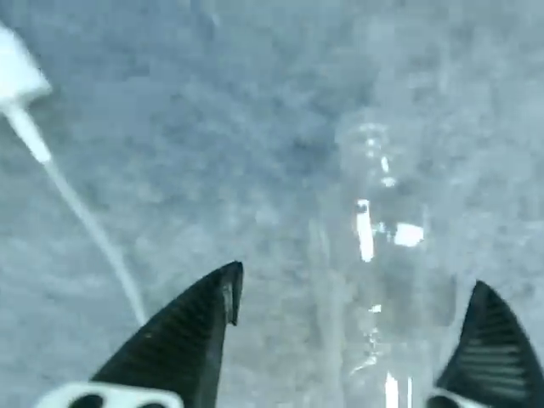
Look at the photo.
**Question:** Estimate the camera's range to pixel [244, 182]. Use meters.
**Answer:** I'd say 0.127 meters.

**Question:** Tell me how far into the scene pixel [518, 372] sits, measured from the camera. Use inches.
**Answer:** Estimated at 3.2 inches.

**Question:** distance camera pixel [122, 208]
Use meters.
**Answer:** Estimated at 0.134 meters.

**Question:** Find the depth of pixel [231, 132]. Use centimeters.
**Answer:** Pixel [231, 132] sits about 11.9 centimeters away.

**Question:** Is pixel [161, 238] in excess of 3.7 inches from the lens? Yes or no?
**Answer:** yes

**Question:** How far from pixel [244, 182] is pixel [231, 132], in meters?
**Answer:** That's roughly 0.017 meters.

